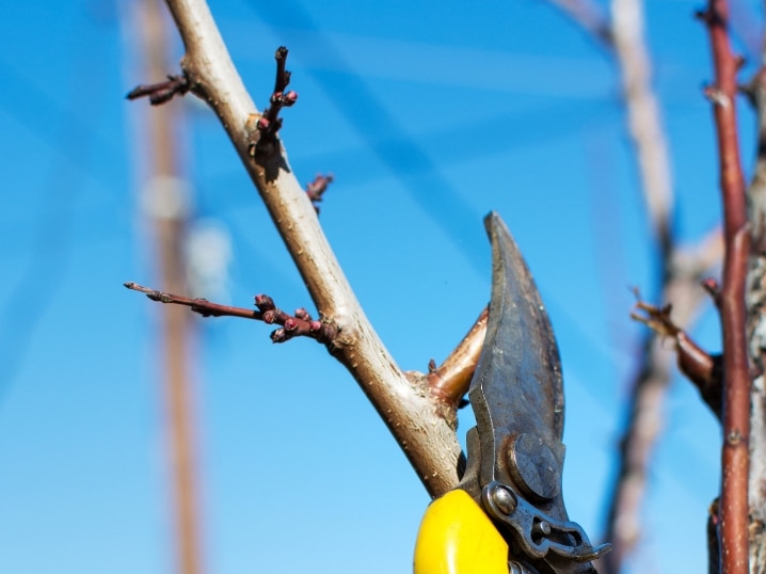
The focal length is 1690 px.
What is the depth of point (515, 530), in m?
0.341
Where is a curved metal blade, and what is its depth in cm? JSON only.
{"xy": [515, 387], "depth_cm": 36.8}
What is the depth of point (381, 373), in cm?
36.1
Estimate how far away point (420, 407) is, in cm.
36.1
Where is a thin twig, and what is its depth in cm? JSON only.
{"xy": [252, 313], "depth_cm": 36.5}
